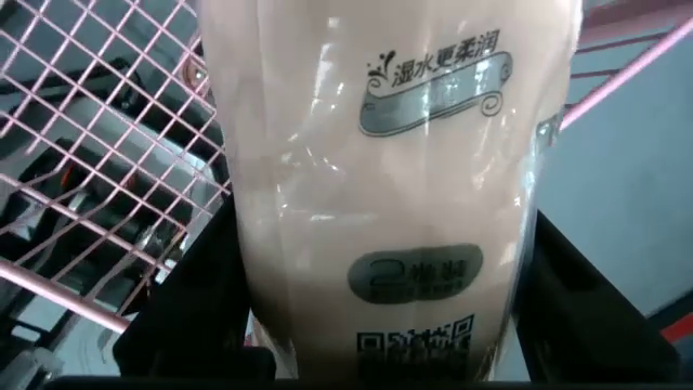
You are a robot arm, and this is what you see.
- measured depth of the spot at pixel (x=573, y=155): 38 in.
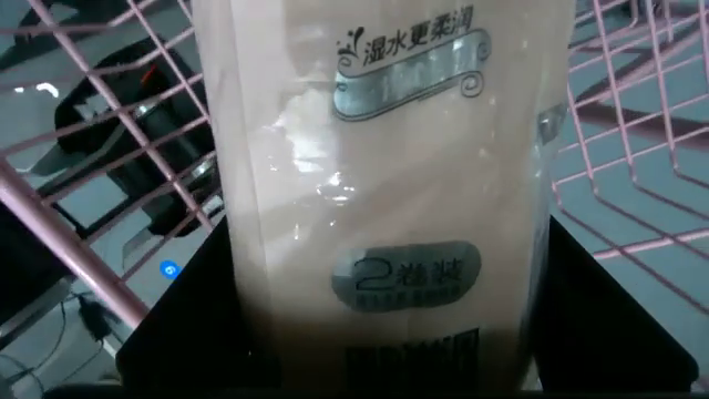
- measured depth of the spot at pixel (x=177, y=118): 26 in.
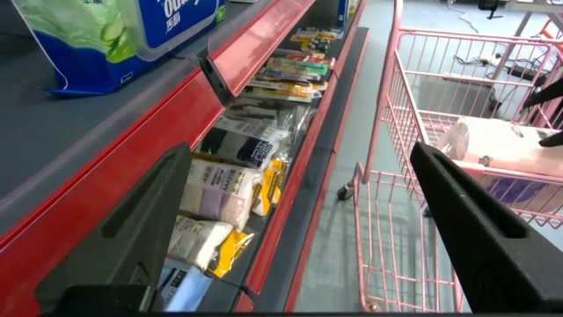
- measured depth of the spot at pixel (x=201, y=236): 21 in.
